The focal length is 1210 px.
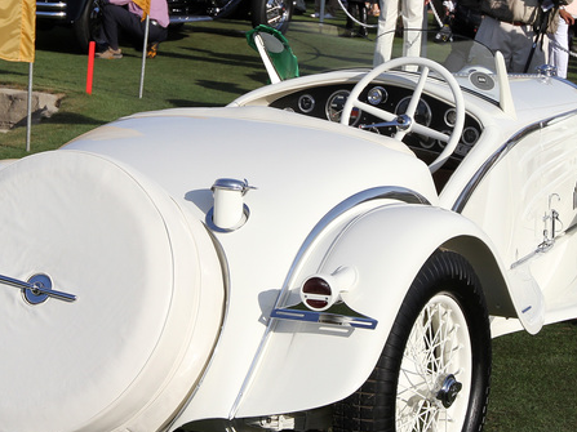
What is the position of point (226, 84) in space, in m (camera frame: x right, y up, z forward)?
(-0.67, 1.42, 13.02)

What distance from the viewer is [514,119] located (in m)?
5.08

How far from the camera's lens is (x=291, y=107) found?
17.6 ft

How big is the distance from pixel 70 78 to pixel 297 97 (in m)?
7.64

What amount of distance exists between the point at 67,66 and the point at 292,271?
10153mm

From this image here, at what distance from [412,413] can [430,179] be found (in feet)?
3.11

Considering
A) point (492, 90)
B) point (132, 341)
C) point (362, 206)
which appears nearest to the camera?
point (132, 341)

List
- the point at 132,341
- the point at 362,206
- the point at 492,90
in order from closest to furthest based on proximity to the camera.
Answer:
the point at 132,341 < the point at 362,206 < the point at 492,90

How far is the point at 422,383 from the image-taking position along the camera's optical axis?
12.7ft

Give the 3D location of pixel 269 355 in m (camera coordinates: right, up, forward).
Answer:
(-0.06, -0.41, 3.63)

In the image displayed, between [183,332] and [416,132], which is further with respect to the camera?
[416,132]

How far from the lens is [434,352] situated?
398 centimetres

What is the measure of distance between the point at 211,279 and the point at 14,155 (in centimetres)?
573

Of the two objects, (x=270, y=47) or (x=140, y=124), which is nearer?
(x=140, y=124)

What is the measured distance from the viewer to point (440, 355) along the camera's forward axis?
4.03m

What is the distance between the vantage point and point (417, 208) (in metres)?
3.98

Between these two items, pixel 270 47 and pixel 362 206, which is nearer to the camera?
pixel 362 206

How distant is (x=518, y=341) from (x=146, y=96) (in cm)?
684

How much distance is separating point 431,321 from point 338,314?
0.52 meters

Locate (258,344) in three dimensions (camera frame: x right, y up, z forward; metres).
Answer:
(-0.09, -0.38, 3.65)

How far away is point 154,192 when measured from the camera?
3503 mm

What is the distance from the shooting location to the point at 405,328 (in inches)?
144

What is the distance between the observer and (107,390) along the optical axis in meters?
3.32
